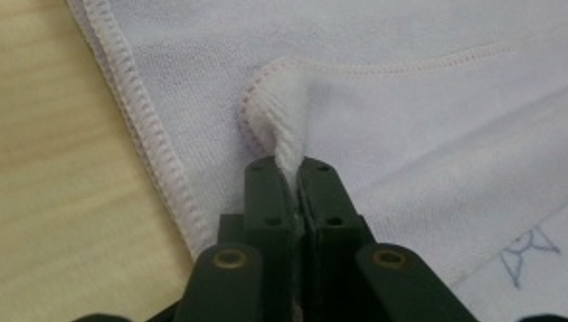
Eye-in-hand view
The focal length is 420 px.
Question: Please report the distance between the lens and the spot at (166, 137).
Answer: 9.5 cm

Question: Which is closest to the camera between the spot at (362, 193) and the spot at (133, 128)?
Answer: the spot at (133, 128)

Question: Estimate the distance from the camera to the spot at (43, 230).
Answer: 9.2 cm

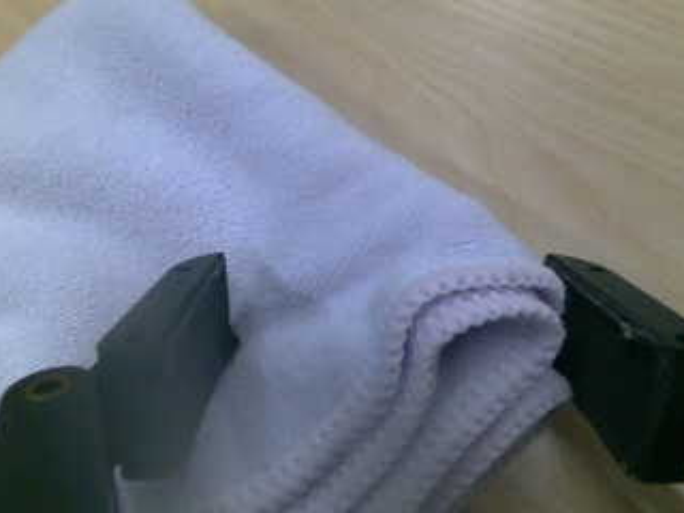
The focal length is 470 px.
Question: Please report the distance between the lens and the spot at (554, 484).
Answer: 9.9 cm

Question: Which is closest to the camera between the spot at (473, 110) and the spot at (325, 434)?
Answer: the spot at (325, 434)

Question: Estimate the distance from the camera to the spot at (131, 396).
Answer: 6.6 cm

